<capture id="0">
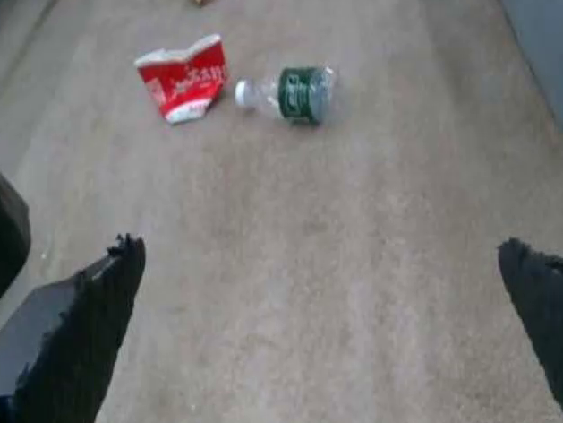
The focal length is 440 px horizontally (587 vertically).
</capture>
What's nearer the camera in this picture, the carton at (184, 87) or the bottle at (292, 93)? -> The bottle is nearer the lens.
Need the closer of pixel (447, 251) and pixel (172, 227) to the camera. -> Pixel (447, 251).
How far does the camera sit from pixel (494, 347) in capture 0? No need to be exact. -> It's roughly 414 mm from the lens.
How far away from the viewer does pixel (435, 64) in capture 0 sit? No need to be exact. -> Somewhere near 678 mm.
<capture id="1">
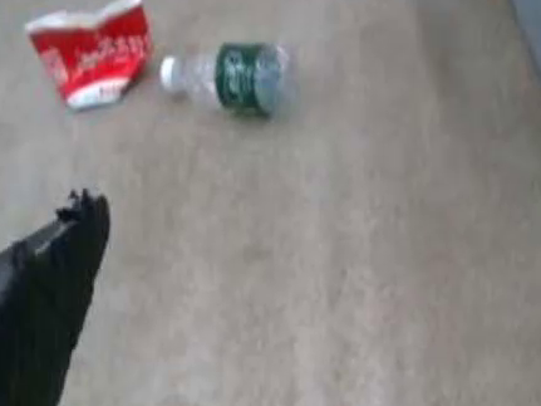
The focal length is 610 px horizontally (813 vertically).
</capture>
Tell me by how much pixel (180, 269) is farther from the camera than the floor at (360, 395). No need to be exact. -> by 125 mm
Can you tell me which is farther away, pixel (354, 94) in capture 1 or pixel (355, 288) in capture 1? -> The farther one is pixel (354, 94) in capture 1.
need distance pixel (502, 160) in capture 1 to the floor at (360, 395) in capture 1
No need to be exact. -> That's roughly 241 mm.
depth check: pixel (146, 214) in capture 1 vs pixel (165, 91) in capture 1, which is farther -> Pixel (165, 91) in capture 1 is further.
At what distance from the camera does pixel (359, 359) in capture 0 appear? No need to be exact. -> 445 mm, roughly.
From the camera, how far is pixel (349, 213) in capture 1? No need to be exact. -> It's about 605 mm away.
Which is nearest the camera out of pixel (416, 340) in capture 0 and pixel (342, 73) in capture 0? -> Pixel (416, 340) in capture 0 is nearer.
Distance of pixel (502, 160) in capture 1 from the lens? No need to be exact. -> 597 mm or so.
